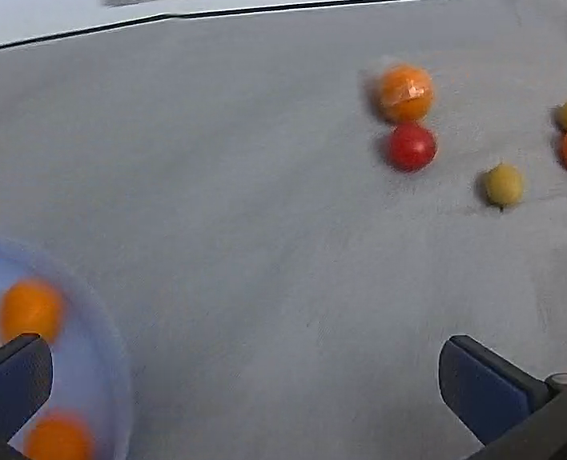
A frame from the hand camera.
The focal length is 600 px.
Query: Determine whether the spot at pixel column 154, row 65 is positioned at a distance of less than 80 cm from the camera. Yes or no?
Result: yes
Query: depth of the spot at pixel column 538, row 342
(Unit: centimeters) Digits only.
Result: 31.6
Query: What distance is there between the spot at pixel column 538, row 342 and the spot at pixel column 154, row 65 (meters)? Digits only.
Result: 0.313
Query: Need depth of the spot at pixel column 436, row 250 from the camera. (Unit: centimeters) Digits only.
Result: 34.5
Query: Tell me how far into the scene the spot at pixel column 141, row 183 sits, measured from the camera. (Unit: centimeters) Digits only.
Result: 35.7
